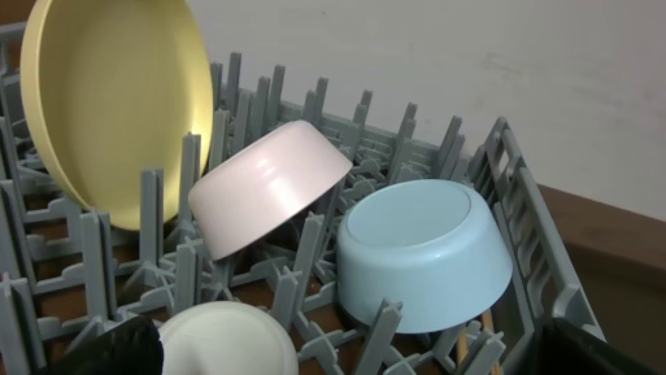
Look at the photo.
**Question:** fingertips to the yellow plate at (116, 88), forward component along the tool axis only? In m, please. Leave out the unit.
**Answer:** 0.228

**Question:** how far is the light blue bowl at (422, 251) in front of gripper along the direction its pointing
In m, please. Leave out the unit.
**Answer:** 0.129

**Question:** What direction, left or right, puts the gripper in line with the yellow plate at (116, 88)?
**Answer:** left

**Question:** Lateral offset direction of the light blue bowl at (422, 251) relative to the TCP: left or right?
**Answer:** right

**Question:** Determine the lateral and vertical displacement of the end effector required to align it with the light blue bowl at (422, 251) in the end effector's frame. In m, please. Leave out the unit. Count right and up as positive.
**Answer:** (0.046, -0.061)

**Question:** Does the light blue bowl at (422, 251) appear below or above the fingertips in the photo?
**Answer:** above

